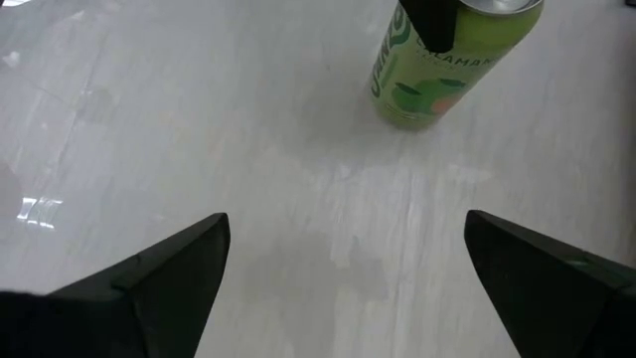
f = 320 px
the green Sanzo can at (422, 79) left-right relation to gripper: right
distance camera to the green Sanzo can at (422, 79): 184 mm
